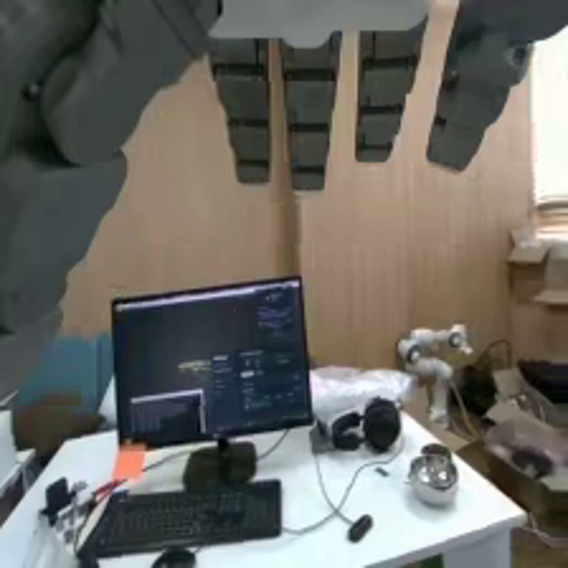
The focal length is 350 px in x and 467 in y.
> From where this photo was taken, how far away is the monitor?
97.9 cm
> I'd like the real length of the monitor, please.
52.8 cm
